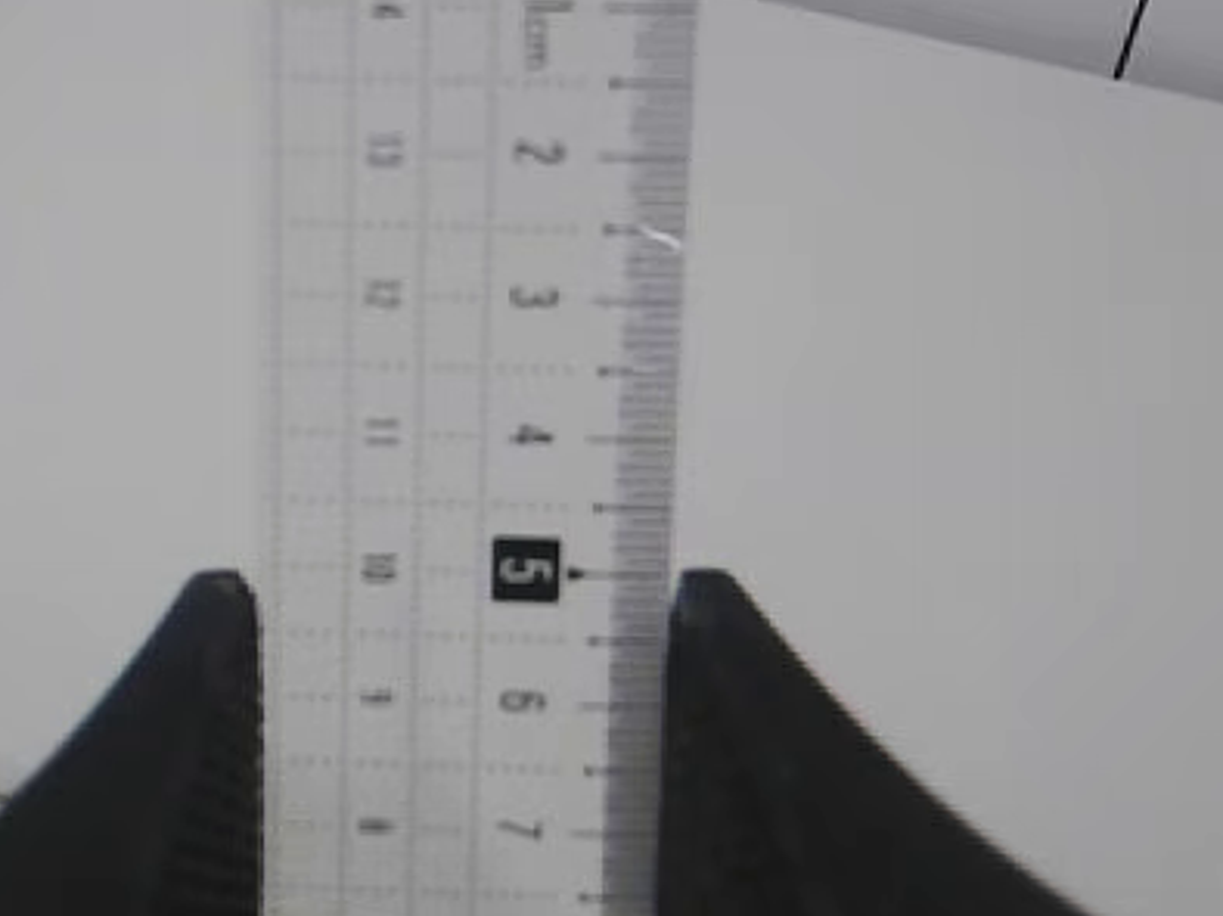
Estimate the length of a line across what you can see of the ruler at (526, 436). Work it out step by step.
Physical size ≈ 3.1 cm
Opposite edges: (268, 433), (672, 439)
Apparent size = √((672 - 268)² + (439 - 433)²) = 404 px
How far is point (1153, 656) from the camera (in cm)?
44.3
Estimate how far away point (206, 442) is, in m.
0.499
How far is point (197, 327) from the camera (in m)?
0.549
